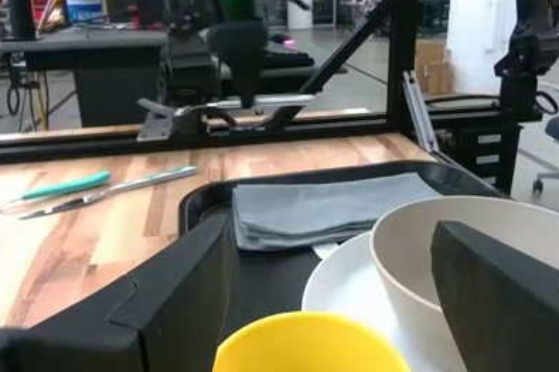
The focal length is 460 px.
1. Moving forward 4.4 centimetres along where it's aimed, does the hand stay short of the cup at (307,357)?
yes
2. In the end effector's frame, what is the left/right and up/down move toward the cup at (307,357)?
0.1 centimetres left / 12.6 centimetres down
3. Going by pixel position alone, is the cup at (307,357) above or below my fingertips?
below
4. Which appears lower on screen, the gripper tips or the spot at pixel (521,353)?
the spot at pixel (521,353)
